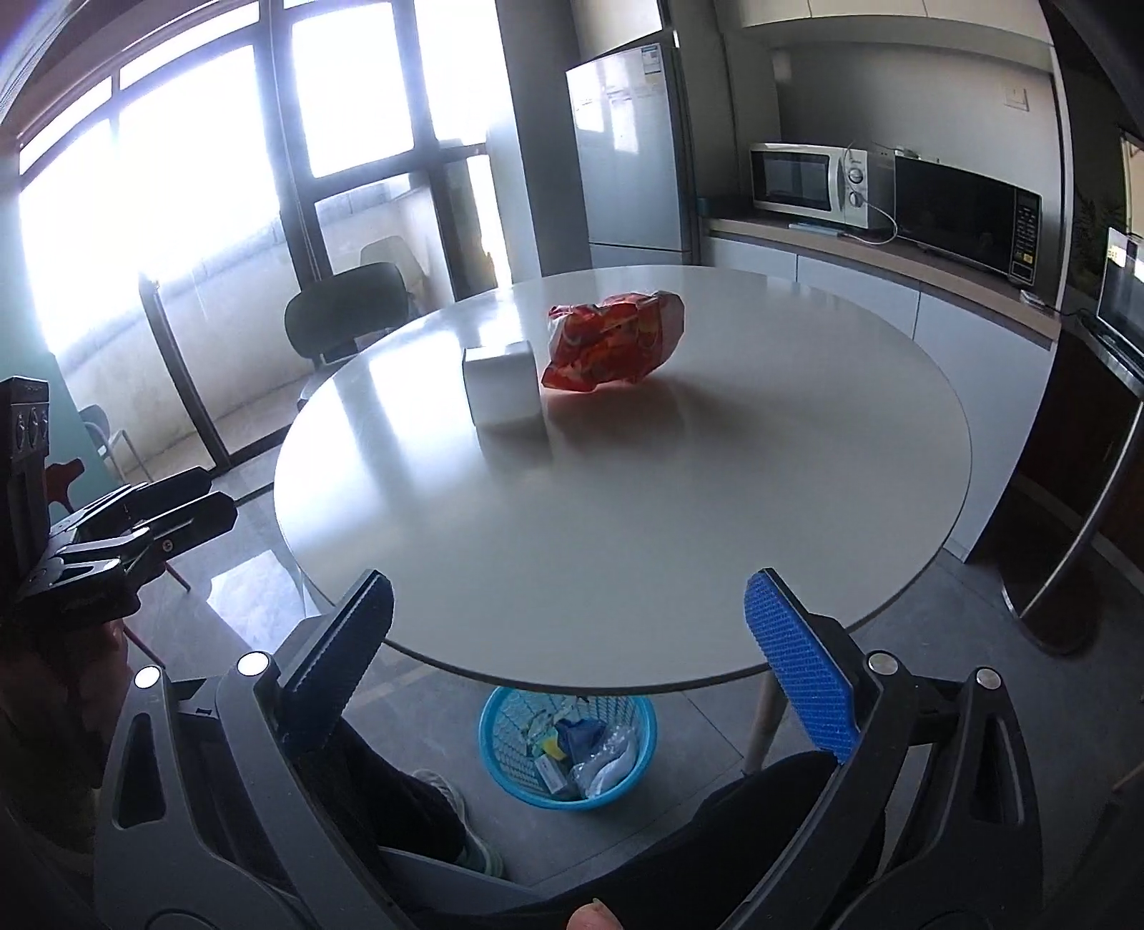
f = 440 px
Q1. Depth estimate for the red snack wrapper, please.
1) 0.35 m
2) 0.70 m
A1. 1)

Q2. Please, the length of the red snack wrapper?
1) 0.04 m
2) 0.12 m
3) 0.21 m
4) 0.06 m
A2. 2)

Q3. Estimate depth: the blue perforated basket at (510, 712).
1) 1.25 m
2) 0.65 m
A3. 2)

